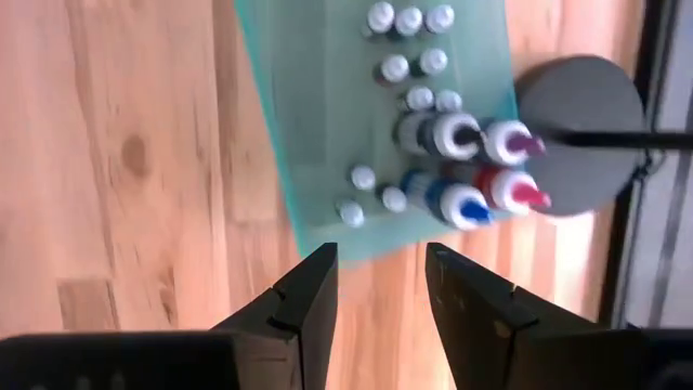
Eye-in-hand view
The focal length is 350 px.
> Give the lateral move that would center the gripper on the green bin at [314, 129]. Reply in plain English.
4.3 cm left or so.
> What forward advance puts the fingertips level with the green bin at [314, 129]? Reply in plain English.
Looks like 20.3 cm.
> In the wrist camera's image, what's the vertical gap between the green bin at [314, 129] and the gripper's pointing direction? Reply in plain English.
0.4 cm up.
